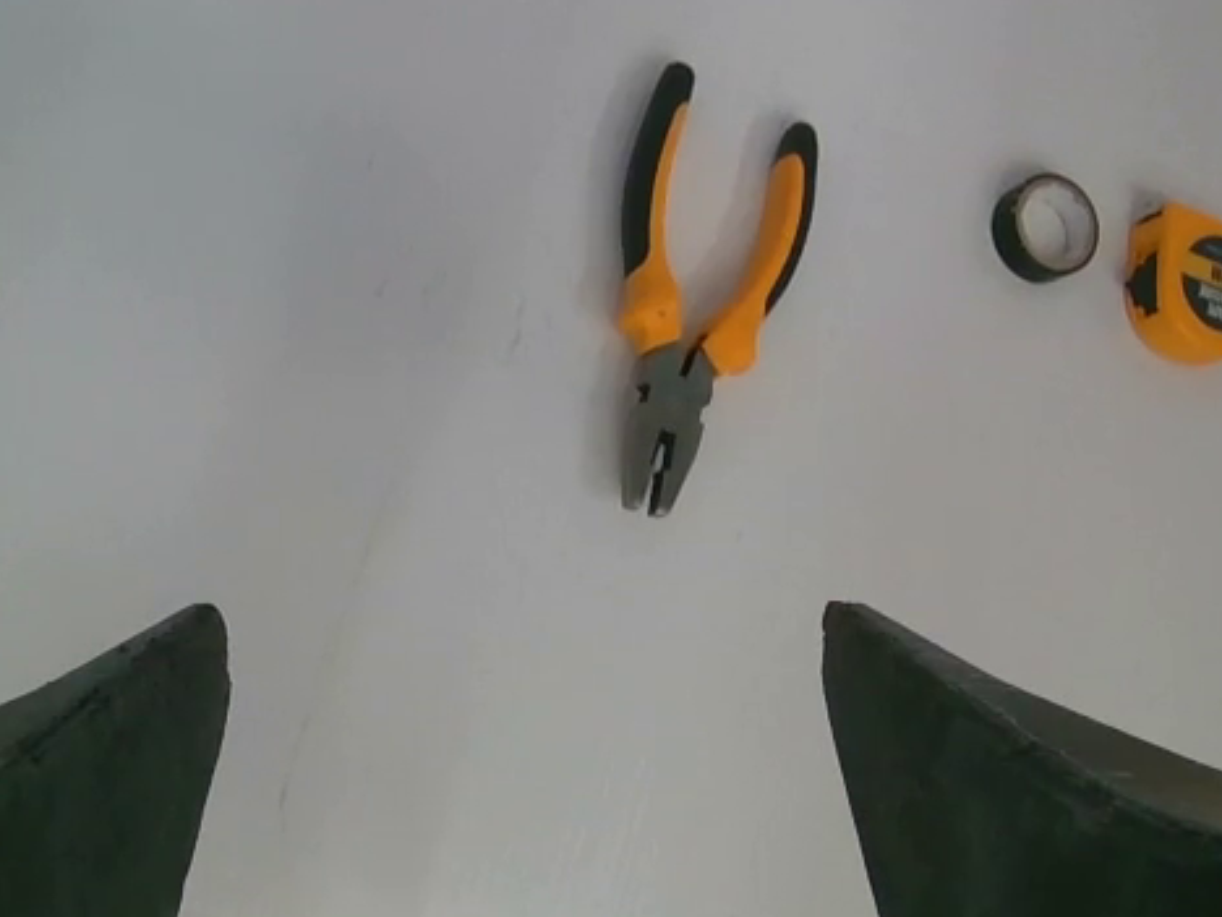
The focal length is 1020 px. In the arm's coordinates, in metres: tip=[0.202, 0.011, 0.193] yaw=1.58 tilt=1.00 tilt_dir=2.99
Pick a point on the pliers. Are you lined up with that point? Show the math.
Pliers: pixel (677, 374)
Where the gripper would land if lowered straight down: (393, 626)
Gap right in the image ≈ 0.094 m
Gap up in the image ≈ 0.084 m
Image right, in the arm's axes = (cos(yaw), sin(yaw)) = (cos(1.58), sin(1.58)) = (-0.009, 1.000)
Image up, in the arm's axes = (-sin(yaw), cos(yaw)) = (-1.000, -0.009)
Move = gap right × image right + gap up × image up = 0.094 × (-0.009, 1.000) + 0.084 × (-1.000, -0.009) = (-0.085, 0.093) m
Goal = tip + move = (0.202, 0.011) + (-0.085, 0.093) = (0.117, 0.104) m
Distance to move = √((-0.085)² + 0.093²) = 0.126 m
Lined up (within 0.02 m)? 0.126 ≥ 0.02, so no
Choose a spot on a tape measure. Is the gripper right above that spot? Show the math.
Tape measure: pixel (1199, 291)
Where the gripper would land if lowered straight down: (393, 626)
Gap right in the image ≈ 0.320 m
Gap up in the image ≈ 0.130 m
Image right, in the arm's axes = (cos(yaw), sin(yaw)) = (cos(1.58), sin(1.58)) = (-0.009, 1.000)
Image up, in the arm's axes = (-sin(yaw), cos(yaw)) = (-1.000, -0.009)
Move = gap right × image right + gap up × image up = 0.320 × (-0.009, 1.000) + 0.130 × (-1.000, -0.009) = (-0.133, 0.319) m
Goal = tip + move = (0.202, 0.011) + (-0.133, 0.319) = (0.069, 0.330) m
Distance to move = √((-0.133)² + 0.319²) = 0.346 m
Lined up (within 0.02 m)? 0.346 ≥ 0.02, so no
